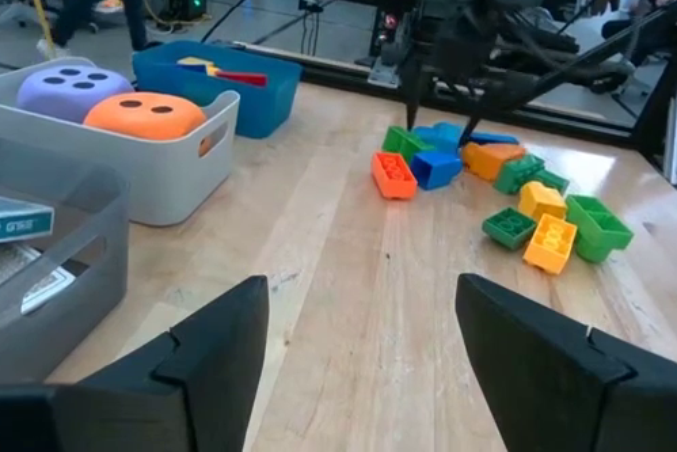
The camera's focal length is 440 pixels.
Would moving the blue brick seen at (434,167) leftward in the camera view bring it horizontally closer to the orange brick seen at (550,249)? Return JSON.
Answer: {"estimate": "no"}
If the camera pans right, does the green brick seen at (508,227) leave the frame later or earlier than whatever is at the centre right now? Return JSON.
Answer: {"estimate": "later"}
